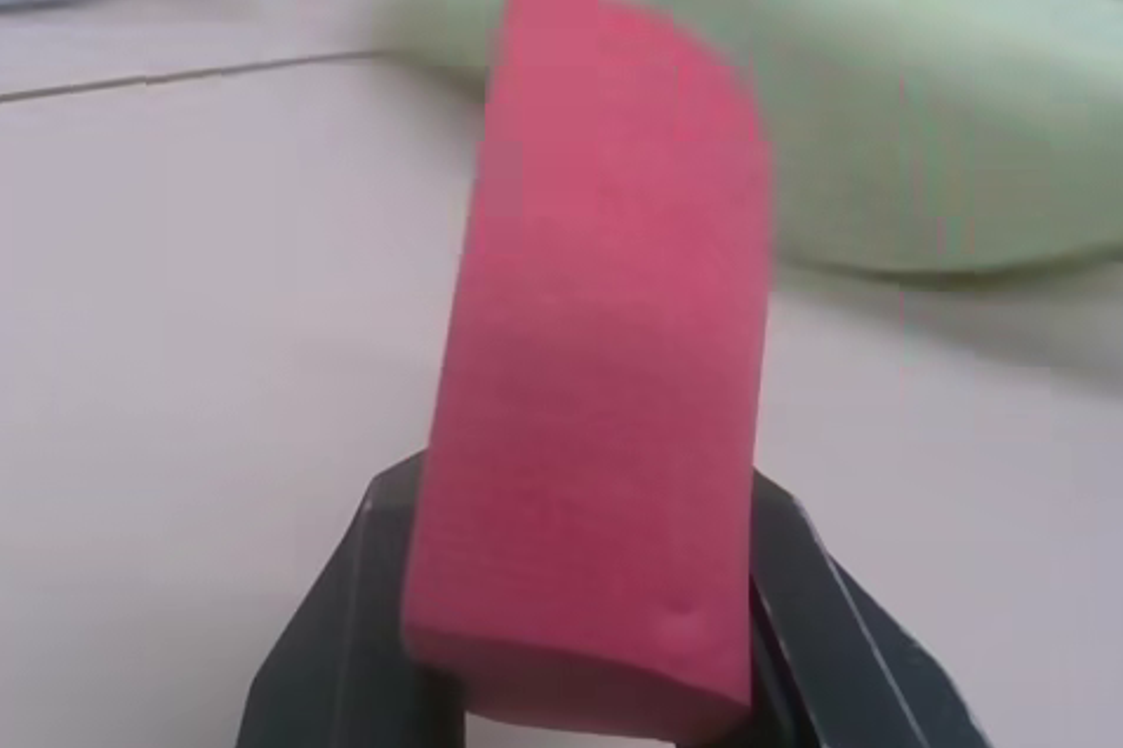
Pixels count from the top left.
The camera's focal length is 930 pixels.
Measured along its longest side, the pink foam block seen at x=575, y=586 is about 6 centimeters.
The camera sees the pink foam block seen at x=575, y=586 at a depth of 6 centimeters.
